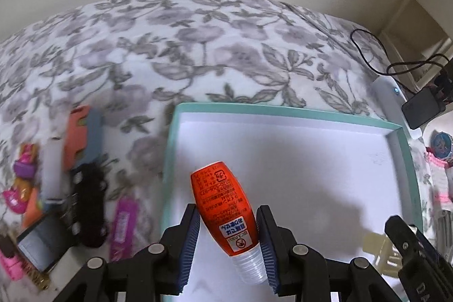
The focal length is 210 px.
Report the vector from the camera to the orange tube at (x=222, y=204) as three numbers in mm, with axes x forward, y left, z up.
[109, 2, -26]
